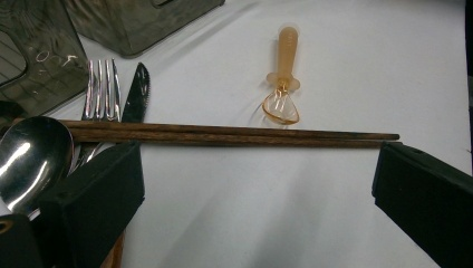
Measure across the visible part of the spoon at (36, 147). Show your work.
Physical size ≈ 4.4 cm
Endpoints: (36, 116), (36, 198)
Apparent size = 198 − 116 = 82 px
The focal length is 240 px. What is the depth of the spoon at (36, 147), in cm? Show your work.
Distance from the camera = focal length × physical size / apparent size = 240 × 4.4 / 82 = 12.9 cm
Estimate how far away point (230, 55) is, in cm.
22.2
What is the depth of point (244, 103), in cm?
18.6
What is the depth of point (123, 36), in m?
0.190
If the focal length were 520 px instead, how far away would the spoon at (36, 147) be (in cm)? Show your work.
Distance from the camera = focal length × physical size / apparent size = 520 × 4.4 / 82 = 27.9 cm
